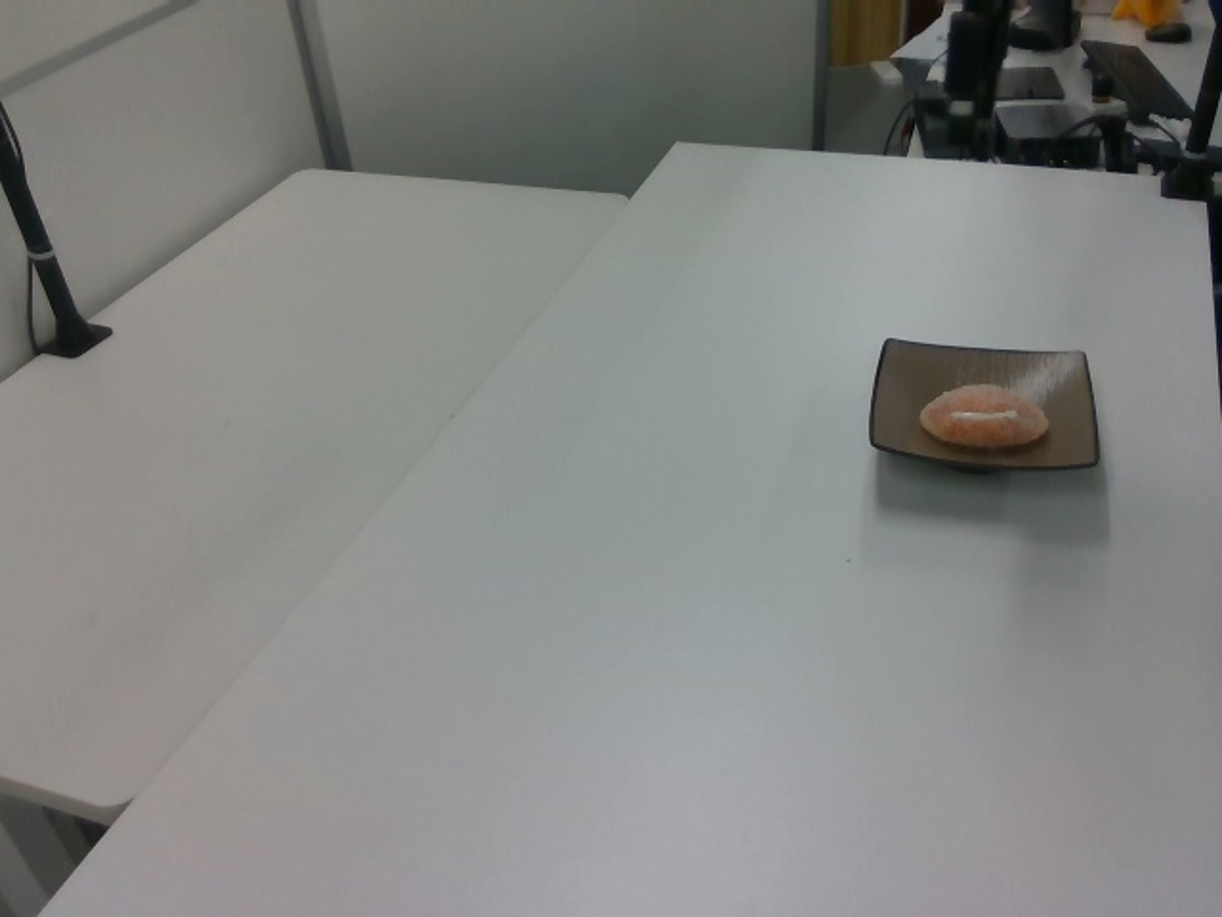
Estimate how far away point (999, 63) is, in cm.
100.1
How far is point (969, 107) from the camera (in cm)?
93.6
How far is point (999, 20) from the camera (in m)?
0.933
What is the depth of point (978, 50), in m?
0.900
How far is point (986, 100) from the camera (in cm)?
102.3
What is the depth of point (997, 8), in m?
0.947
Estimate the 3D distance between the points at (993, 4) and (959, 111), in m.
0.085
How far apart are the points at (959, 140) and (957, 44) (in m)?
0.082
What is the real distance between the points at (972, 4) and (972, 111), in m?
0.081
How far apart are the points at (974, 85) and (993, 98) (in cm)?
12.3
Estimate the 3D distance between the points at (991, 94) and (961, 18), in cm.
13.6
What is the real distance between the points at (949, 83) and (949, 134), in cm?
5.3
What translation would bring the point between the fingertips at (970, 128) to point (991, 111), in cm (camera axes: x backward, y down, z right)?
-2.8, -2.3, 2.7
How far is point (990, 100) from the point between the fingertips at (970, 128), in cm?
4.7
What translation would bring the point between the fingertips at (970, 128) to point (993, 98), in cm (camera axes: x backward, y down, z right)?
-2.2, -3.3, 2.7
